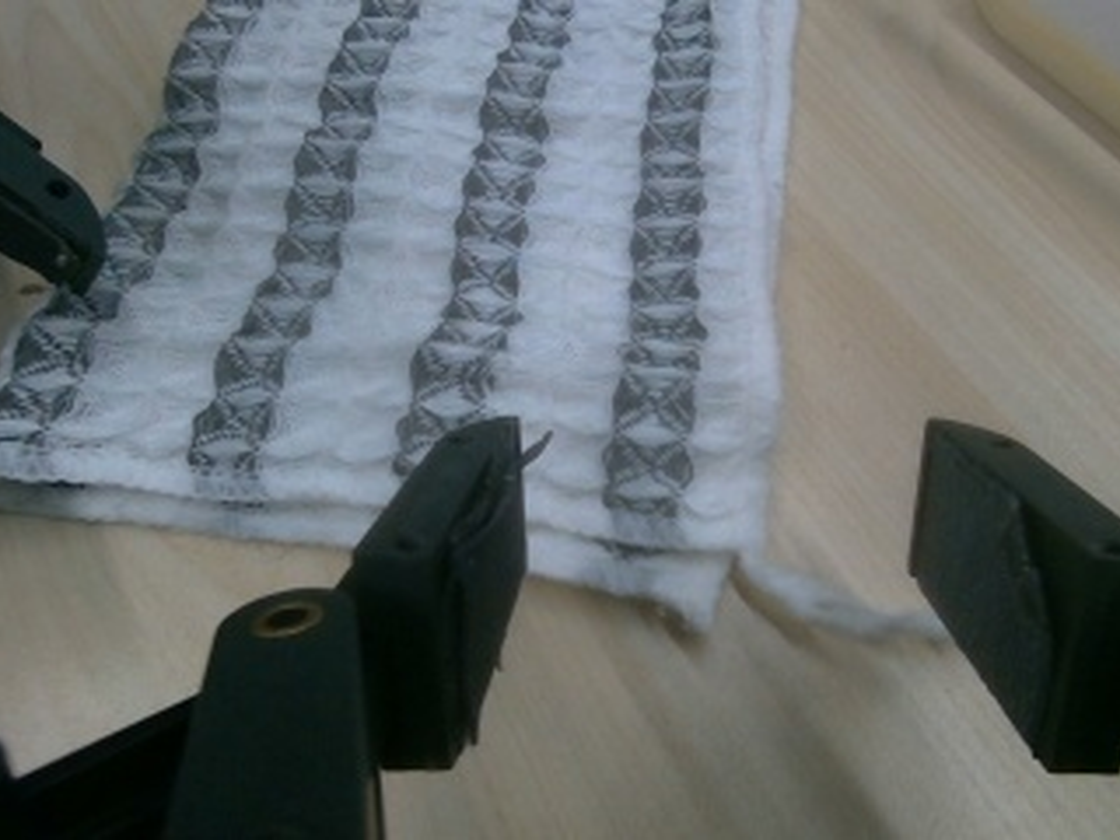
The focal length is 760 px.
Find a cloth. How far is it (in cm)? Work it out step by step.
Location: (442, 222)
Edges: (118, 205), (773, 319)
Size in the image = sqrt((773 - 118)^2 + (319 - 205)^2) = 665 px
True size ≈ 13.3 cm
Depth = focal length * true size / size in the image = 760 * 13.3 / 665 = 15.2 cm
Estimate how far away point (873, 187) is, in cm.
16.4
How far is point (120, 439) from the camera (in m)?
0.127
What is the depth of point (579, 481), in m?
0.127
